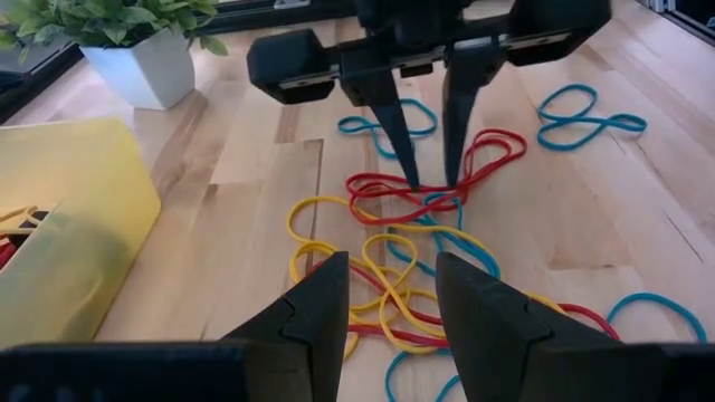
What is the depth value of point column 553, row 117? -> 0.28 m
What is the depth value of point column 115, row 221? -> 0.21 m
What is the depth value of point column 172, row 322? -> 0.20 m
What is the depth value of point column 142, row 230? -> 0.24 m
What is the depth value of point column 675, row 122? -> 0.26 m
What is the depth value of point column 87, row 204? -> 0.19 m
